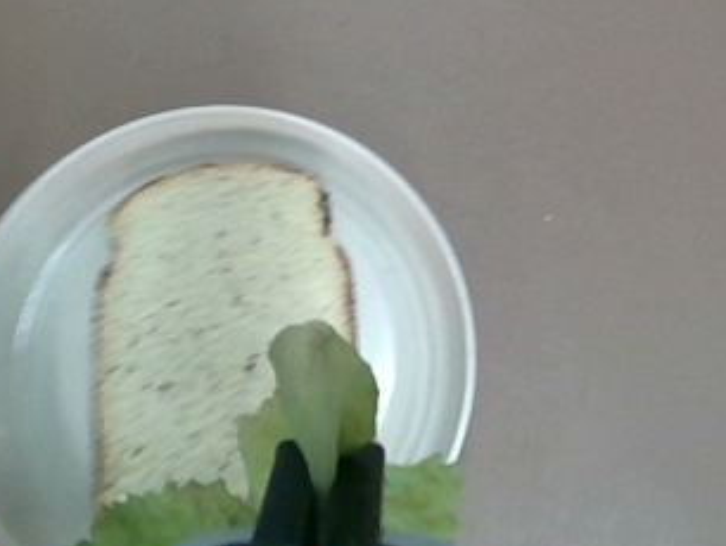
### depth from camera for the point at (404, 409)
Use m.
0.361 m

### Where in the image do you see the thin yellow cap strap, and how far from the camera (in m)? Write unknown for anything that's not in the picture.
unknown

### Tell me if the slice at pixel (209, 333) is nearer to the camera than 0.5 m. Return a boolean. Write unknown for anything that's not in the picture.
True

